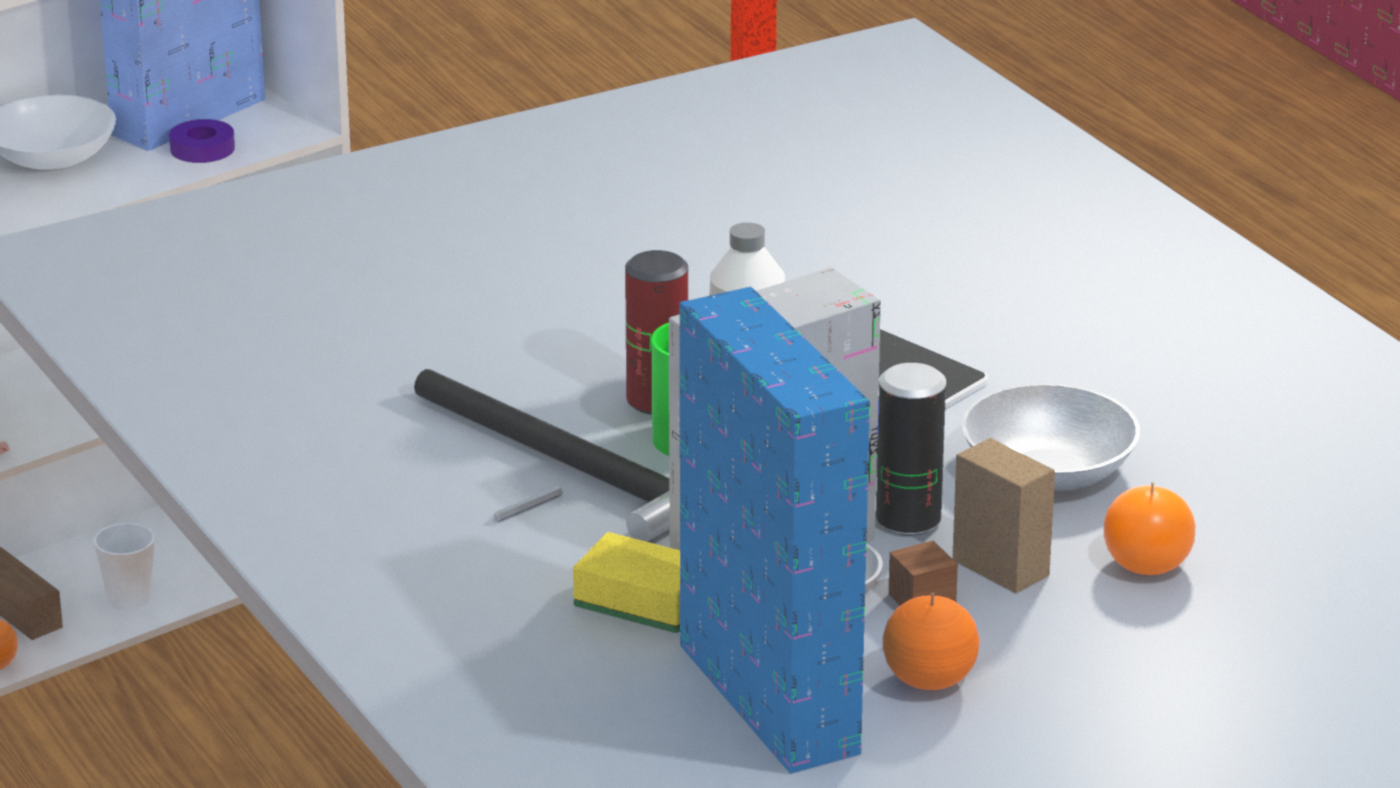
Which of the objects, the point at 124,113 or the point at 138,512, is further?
the point at 138,512

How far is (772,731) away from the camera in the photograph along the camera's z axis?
2912mm

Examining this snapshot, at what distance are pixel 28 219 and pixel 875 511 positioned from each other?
4.154 feet

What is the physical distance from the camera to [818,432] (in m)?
2.766

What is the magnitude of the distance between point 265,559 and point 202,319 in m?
0.412

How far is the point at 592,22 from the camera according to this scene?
5868 millimetres

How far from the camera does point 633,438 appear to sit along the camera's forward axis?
3.325 metres

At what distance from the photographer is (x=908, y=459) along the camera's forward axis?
3.150 meters

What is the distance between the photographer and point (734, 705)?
2970mm

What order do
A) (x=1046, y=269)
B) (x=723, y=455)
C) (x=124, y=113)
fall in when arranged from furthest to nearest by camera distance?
1. (x=124, y=113)
2. (x=1046, y=269)
3. (x=723, y=455)

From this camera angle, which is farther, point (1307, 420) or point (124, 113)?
point (124, 113)

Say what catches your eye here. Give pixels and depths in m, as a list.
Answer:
- hammer [558, 449]: 3.274 m
- bowl [1057, 429]: 3.314 m

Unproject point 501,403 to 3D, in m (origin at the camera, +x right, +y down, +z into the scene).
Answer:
(-0.166, 0.008, 3.325)

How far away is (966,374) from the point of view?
3.404m

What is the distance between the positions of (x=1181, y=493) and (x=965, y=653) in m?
0.361

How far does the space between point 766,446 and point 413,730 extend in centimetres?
36.4

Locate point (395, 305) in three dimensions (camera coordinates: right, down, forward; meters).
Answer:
(-0.271, -0.079, 3.529)

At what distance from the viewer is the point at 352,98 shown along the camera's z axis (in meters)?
5.640
